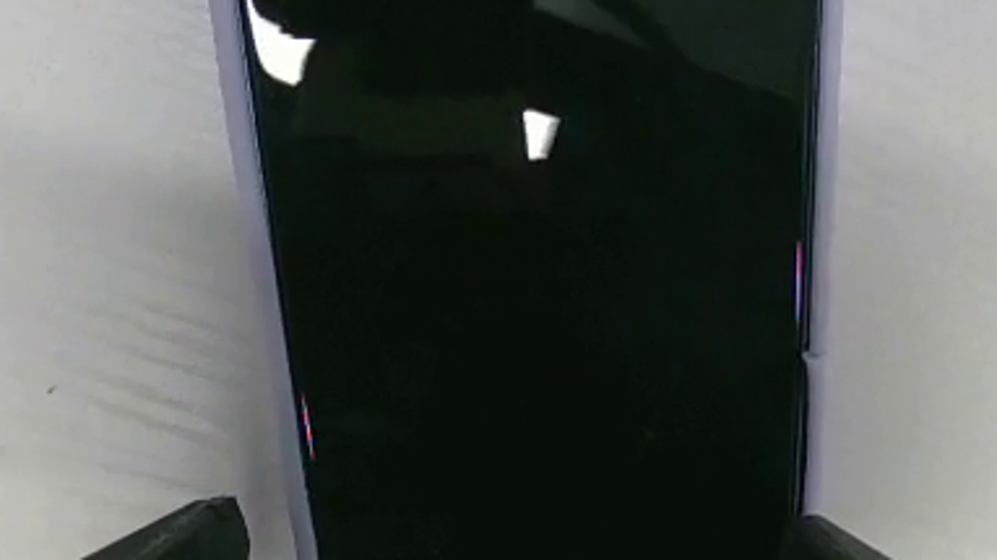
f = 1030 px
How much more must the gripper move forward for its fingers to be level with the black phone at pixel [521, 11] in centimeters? Roughly 4.2 cm
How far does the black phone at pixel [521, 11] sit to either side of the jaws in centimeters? Right: 0.2 cm
